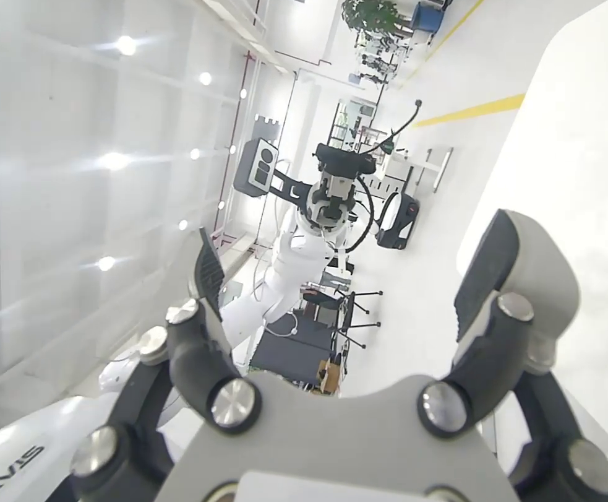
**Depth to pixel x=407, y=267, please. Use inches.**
115.4 in.

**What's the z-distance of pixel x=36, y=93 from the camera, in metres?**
3.716 m.

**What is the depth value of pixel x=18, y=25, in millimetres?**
3258 mm.

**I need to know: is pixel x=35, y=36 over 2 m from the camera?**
Yes.

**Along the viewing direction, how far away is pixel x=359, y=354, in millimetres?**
4023 mm.

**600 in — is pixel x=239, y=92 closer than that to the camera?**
Yes.

